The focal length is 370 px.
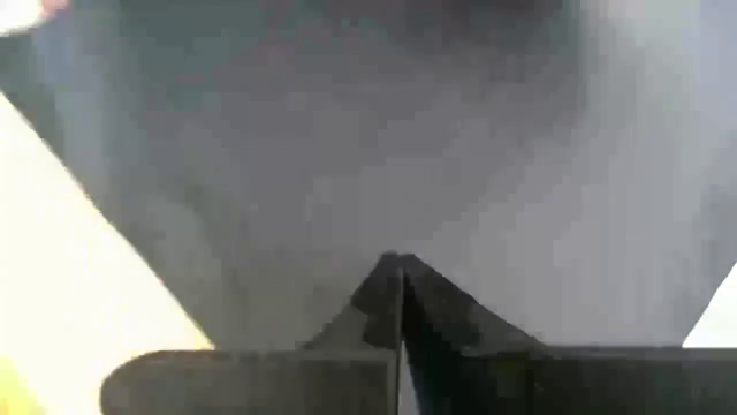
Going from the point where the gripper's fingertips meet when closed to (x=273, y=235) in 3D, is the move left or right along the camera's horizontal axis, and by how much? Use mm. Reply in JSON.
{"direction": "left", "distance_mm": 44}

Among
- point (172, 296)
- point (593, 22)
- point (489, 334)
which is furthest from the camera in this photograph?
point (593, 22)

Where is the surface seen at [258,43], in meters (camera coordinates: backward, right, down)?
(-0.146, -0.044, -0.065)

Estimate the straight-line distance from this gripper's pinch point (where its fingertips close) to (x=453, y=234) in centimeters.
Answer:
4.0

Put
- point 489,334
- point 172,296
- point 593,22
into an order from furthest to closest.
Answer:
point 593,22 > point 172,296 > point 489,334

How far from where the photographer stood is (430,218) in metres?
0.14

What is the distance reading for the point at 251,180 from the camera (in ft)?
0.44

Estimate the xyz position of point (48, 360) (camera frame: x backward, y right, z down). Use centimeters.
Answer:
(-10.7, -9.2, 4.4)

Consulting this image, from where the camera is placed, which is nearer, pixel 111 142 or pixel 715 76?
pixel 111 142

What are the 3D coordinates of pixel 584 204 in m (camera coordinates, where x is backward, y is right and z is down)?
(-0.157, 0.091, -0.002)

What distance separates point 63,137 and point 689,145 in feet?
0.86

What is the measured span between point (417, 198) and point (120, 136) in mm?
108

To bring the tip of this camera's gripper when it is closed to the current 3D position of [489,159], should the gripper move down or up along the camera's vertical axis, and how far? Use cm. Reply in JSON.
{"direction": "up", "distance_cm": 3.9}

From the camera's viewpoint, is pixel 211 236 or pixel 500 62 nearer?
pixel 211 236

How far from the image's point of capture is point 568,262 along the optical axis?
0.485 feet

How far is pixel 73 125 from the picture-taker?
0.412 feet

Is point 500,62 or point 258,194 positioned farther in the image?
point 500,62

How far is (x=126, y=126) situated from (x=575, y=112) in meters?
0.18

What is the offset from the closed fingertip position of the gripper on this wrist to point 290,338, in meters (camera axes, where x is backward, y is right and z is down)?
(-0.013, -0.036, 0.024)

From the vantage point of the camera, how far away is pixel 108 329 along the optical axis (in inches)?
4.45

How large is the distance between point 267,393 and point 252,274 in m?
0.10

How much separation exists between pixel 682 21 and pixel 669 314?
0.522ft

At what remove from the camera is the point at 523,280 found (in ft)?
0.47

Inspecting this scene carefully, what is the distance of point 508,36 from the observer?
6.84 inches

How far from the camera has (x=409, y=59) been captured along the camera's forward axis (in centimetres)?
15.9

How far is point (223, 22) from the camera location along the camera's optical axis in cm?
14.6

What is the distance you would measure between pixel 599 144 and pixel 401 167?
0.10 m
